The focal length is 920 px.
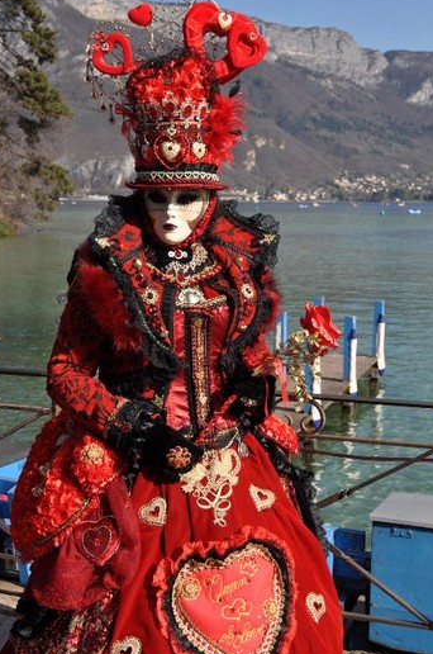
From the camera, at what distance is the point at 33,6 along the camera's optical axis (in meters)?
45.9

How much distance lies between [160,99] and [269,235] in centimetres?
67

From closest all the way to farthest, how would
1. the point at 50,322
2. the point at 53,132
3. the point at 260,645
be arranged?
the point at 260,645, the point at 50,322, the point at 53,132

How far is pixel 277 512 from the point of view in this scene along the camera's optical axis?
3.22m

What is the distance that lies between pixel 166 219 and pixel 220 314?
1.26 ft

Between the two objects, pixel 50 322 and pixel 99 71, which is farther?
pixel 50 322

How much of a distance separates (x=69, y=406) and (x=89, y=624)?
0.70 metres

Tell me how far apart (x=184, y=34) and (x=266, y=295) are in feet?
3.21

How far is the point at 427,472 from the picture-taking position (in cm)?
1890

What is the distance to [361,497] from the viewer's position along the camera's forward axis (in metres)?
17.1

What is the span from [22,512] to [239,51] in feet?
5.90

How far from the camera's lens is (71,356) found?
3.12 meters

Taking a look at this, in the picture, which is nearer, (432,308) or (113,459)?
(113,459)

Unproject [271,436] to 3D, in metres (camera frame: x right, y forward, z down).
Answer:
(0.21, 3.46, 0.41)

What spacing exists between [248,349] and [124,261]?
0.53 metres

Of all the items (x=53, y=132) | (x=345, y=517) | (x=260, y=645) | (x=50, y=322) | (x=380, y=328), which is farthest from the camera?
(x=53, y=132)

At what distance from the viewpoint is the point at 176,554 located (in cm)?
295

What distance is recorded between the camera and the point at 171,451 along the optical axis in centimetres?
302

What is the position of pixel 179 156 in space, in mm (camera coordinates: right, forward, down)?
(-128, 3134, -582)

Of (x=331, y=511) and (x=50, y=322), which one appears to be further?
(x=50, y=322)

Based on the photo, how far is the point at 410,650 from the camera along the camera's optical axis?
493cm

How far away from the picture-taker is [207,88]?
3.19 metres

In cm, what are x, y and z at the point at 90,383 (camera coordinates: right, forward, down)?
(-42, 303, 19)
